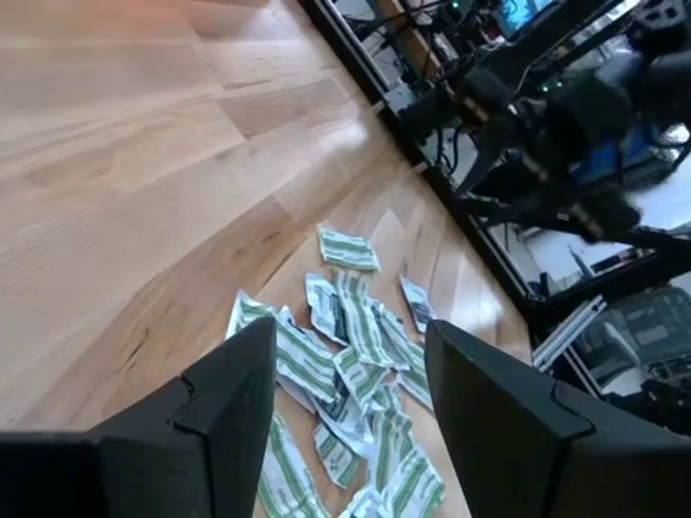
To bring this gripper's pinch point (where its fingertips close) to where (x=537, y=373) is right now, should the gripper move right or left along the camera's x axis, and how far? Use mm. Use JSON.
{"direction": "right", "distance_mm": 30}

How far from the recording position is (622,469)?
0.049 meters

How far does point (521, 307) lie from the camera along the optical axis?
2.540ft

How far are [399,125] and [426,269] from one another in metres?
0.262

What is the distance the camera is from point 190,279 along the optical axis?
0.794 ft

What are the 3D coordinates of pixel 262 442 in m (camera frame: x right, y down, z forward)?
(-0.016, 0.036, 0.090)

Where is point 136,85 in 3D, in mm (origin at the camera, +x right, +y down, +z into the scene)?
(-133, -110, 285)

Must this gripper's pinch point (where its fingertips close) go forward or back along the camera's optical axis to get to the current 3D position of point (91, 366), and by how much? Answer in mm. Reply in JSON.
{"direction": "forward", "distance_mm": 67}

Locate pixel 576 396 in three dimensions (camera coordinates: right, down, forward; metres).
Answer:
(0.033, 0.020, 0.070)

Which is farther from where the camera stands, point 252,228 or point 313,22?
point 313,22

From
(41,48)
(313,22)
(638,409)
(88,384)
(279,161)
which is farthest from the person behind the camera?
(638,409)

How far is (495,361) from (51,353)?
0.533 feet

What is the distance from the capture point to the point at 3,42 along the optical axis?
0.218 meters

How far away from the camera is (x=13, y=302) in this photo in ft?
0.541

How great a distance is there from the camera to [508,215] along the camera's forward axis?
0.425 meters

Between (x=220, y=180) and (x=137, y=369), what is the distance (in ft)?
0.500

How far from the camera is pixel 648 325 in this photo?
114.03 inches

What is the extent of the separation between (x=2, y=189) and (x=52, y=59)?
9.8 cm

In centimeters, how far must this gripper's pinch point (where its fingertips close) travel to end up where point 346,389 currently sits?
19.0

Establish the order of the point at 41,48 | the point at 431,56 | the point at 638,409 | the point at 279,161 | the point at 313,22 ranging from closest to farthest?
the point at 41,48 → the point at 279,161 → the point at 313,22 → the point at 638,409 → the point at 431,56

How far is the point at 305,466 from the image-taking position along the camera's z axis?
240 millimetres

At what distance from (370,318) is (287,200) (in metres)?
0.112

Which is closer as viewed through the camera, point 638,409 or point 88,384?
point 88,384

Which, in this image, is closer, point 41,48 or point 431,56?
point 41,48

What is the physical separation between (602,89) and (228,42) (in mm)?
312

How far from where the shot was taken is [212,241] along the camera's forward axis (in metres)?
0.271

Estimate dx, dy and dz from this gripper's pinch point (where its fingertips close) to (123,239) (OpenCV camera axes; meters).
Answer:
(-0.110, -0.030, 0.110)
